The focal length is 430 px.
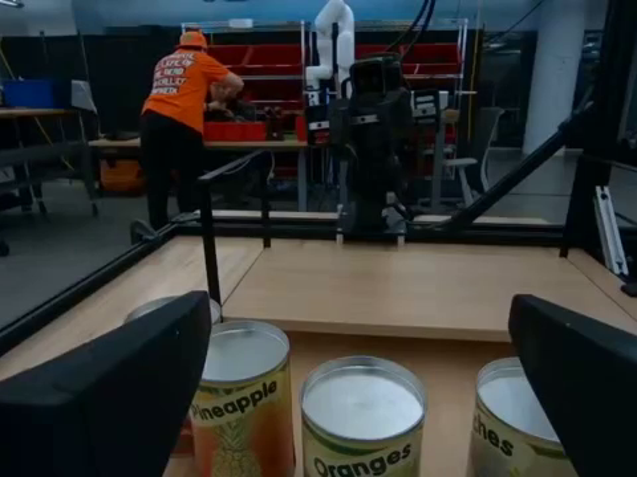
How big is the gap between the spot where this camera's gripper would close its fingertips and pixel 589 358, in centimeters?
4.8

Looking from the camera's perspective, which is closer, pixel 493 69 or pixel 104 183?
pixel 493 69

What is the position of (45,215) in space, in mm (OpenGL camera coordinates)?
(-2517, 214, -4022)

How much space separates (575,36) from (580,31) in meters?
0.056

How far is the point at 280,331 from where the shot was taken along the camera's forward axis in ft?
0.929

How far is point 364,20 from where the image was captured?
3.687 metres

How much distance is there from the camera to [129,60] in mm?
3773

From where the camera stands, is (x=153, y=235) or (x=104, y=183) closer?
(x=153, y=235)

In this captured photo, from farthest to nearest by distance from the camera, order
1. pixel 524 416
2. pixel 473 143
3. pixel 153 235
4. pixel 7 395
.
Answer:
pixel 473 143 → pixel 153 235 → pixel 524 416 → pixel 7 395

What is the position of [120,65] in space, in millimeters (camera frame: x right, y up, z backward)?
(-1730, 1513, -3795)

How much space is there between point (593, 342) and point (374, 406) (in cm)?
15.8

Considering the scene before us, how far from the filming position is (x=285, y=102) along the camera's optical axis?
3.462 m

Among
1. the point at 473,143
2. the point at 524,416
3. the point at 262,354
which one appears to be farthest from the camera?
the point at 473,143

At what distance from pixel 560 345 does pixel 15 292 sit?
3042 mm

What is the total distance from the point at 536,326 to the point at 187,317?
0.255 ft

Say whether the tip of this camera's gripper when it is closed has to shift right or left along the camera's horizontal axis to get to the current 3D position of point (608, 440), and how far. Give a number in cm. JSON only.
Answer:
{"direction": "right", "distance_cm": 4.0}

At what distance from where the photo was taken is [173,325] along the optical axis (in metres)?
0.083

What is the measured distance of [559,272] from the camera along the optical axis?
1.973ft

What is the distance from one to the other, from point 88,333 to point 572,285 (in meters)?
0.596

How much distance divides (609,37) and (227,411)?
0.700 metres

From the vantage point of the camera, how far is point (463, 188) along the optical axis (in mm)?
2668

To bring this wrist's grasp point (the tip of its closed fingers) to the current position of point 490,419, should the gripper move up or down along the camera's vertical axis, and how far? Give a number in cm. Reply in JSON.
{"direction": "down", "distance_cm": 7.3}

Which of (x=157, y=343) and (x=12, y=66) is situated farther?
(x=12, y=66)

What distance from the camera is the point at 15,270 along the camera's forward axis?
2.819 metres

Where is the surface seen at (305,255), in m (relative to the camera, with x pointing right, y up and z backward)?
(-0.017, -0.023, -0.583)

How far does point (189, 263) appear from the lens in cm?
67.4

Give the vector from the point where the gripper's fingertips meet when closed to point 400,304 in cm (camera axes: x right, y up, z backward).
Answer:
(7.1, -4.8, -33.5)
